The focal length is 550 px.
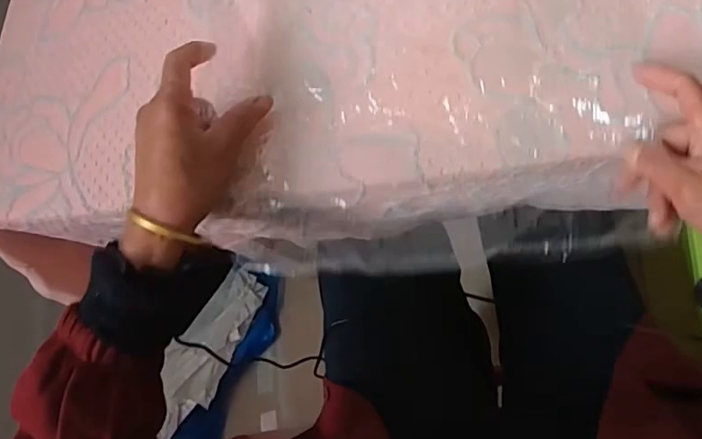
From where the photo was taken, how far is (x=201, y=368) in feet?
3.443

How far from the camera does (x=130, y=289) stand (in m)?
0.308

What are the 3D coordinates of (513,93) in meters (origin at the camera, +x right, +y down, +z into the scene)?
(0.107, -0.082, 0.347)

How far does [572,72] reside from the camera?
0.343 meters

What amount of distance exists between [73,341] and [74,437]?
0.058 m

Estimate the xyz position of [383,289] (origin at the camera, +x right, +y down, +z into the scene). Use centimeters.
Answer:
(3.3, 7.3, 57.5)

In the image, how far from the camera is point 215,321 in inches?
42.01

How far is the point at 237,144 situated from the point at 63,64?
22.8 cm

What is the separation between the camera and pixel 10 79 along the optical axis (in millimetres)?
457

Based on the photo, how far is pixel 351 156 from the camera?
1.198 feet

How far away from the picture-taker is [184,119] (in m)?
0.325

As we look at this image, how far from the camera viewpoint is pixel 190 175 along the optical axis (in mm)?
325

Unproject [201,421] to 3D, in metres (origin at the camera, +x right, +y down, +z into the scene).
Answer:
(-0.314, 0.419, 1.057)

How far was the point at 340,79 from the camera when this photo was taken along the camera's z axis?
378mm
